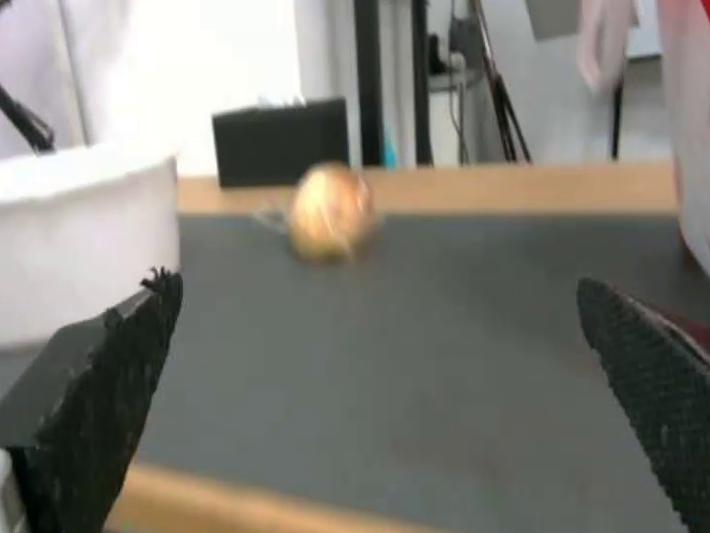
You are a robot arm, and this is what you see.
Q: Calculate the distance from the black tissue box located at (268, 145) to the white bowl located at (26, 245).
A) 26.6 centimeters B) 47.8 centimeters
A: B)
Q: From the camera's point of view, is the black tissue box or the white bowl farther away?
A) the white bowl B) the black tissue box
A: B)
